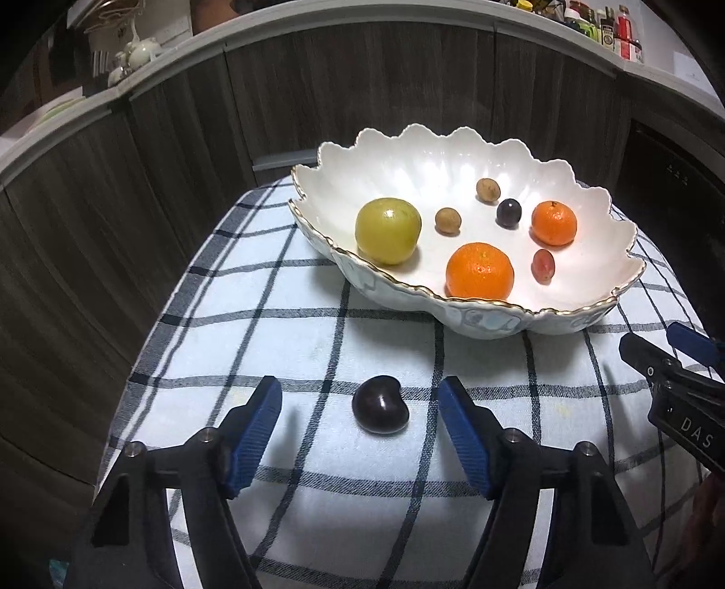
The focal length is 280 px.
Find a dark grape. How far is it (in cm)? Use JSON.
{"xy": [508, 213], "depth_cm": 22.0}
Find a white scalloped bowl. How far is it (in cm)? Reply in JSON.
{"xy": [589, 218], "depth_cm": 18.4}
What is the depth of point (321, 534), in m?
0.10
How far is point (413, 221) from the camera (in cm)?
17.7
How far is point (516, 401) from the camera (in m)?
0.14
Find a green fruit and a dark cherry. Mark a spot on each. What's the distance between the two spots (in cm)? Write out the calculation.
Green fruit: at (388, 230), depth ≈ 17.3 cm
Dark cherry: at (380, 404), depth ≈ 12.3 cm
Offset in the image plane ≈ 9.5 cm
Depth offset = 17.3 − 12.3 = 5.0 cm
Distance = √(offset in the image plane² + depth offset²) = √(9.5² + 5.0²) = 10.7 cm
